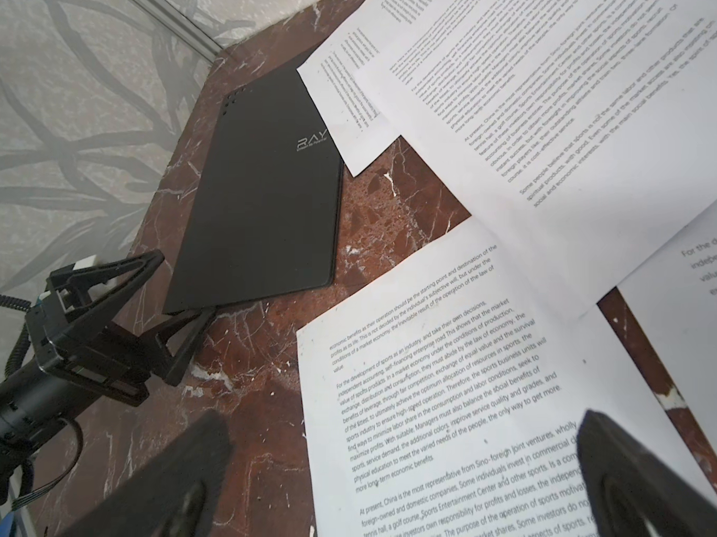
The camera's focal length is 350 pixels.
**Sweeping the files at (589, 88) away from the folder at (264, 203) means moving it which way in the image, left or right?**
right

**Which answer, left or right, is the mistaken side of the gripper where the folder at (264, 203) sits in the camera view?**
right

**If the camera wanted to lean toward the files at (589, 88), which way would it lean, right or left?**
right

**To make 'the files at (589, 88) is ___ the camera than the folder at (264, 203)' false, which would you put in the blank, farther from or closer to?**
farther from

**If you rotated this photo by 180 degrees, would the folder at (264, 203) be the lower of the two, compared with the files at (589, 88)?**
no

